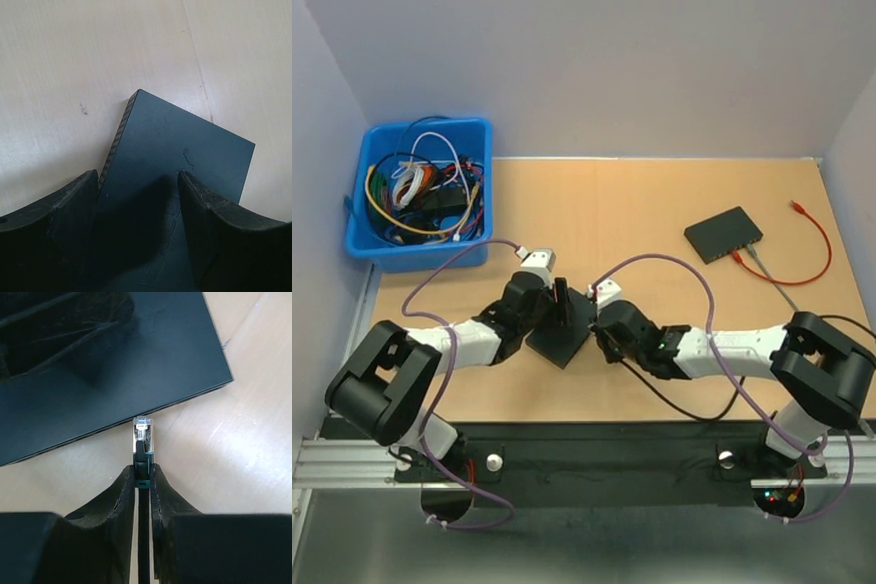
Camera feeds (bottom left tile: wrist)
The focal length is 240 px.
At what distance from the camera does the plug near (142, 430) appear? Report lengths in metres. A rough figure will do.
=> About 0.14 m
Need depth of point (42, 365) from the camera. Report lengths in metres. A rough figure will do.
=> About 0.10 m
Depth reading at point (217, 488)? Report lengths in metres. A rough figure will do.
=> About 0.17 m
What's the depth of point (27, 435) in this frame? Report lengths in metres. A rough figure will do.
=> About 0.15 m
Give an estimate of the distance between point (177, 385) and the plug near (142, 430). Report lengths in metres. A rough figure will do.
=> About 0.03 m
Is point (91, 505) at a shallower depth than point (140, 460)?
=> Yes
